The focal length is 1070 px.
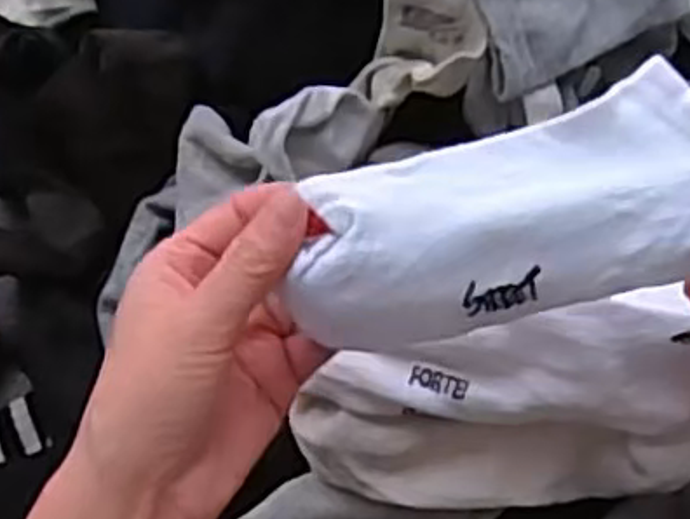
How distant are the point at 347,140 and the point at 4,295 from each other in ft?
0.87

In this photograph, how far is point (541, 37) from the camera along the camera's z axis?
51.2 cm

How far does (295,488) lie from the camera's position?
47.6cm

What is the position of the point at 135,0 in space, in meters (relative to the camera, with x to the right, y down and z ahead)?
(-0.113, -0.139, 0.577)

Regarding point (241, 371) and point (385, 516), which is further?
point (385, 516)

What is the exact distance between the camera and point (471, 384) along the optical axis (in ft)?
1.44

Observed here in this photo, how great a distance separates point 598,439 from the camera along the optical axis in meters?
0.45

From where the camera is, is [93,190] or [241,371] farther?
[93,190]

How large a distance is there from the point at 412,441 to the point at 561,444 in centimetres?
6.4

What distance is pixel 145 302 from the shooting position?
14.63 inches

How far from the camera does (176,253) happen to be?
1.253 ft

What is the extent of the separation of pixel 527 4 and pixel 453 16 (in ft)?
0.12

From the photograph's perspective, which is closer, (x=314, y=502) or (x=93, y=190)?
(x=314, y=502)

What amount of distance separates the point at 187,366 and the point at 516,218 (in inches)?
4.67

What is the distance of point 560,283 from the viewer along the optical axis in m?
0.36

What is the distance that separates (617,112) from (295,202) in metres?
0.11

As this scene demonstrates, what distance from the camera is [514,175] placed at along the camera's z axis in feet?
1.18

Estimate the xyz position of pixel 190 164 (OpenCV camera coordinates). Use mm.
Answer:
(-76, -47, 527)

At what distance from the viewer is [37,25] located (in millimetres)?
614

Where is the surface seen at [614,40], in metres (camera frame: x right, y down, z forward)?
(0.130, -0.105, 0.518)

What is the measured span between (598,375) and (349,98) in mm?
179

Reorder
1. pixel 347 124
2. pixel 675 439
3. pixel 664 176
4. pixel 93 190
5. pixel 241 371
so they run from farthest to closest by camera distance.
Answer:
pixel 93 190 > pixel 347 124 > pixel 675 439 > pixel 241 371 > pixel 664 176

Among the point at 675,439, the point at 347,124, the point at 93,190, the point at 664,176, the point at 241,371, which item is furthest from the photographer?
the point at 93,190
